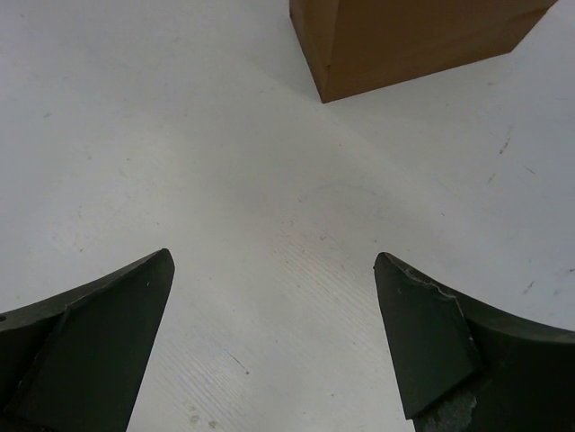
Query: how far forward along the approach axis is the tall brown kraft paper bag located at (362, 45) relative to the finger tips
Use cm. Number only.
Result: 20.6
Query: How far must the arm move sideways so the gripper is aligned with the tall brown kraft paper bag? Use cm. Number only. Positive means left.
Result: -6.5
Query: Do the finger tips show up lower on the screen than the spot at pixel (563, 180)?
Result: yes
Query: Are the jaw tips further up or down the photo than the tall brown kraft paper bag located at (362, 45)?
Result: down
